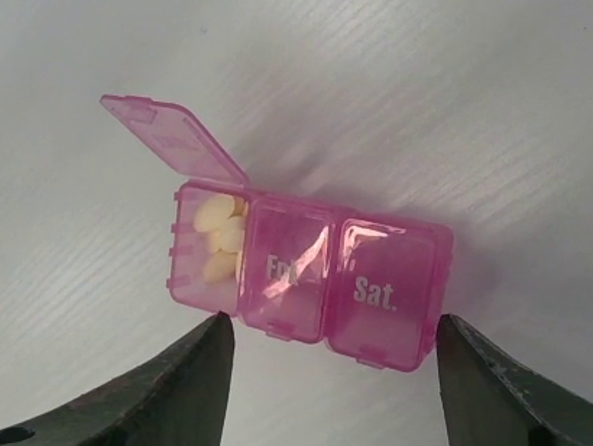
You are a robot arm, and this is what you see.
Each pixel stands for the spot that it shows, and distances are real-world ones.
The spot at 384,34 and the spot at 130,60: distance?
0.098 m
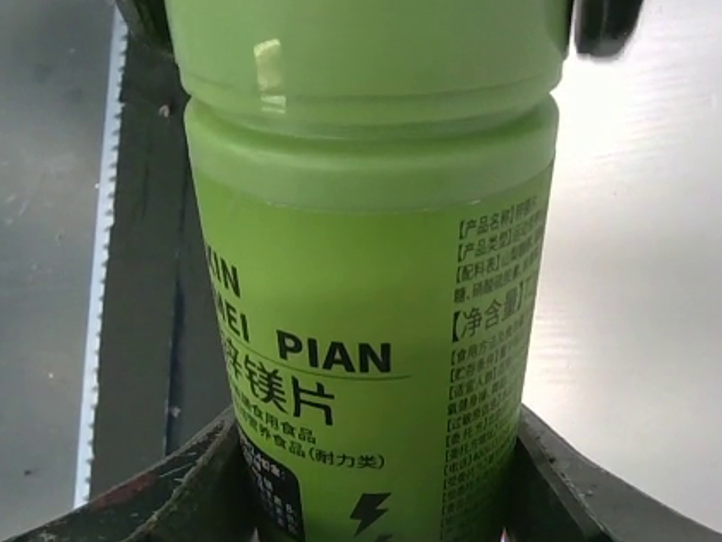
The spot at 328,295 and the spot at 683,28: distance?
0.308 m
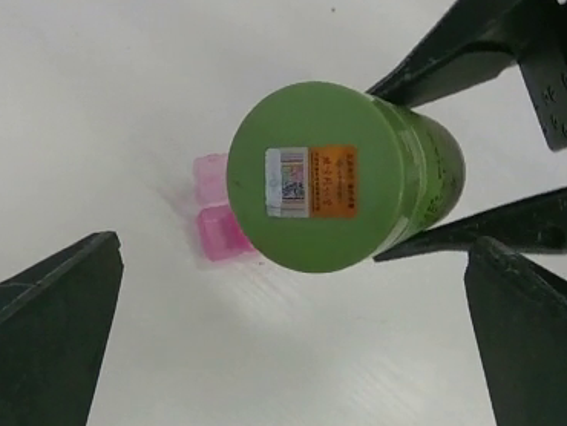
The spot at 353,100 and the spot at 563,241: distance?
0.083 m
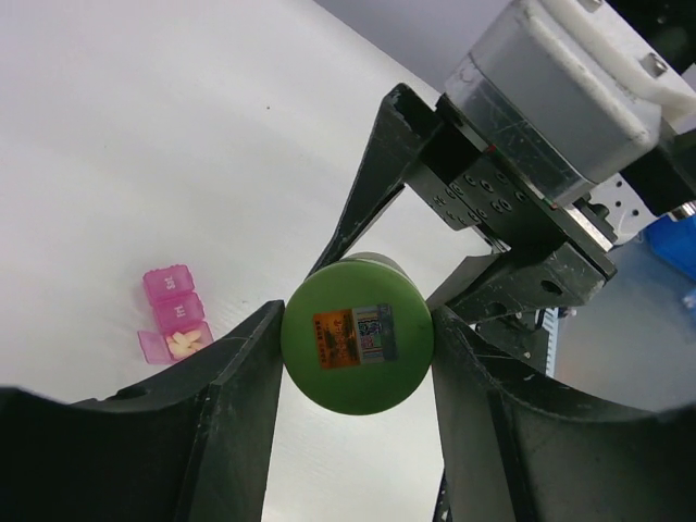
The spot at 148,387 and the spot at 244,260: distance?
0.375 m
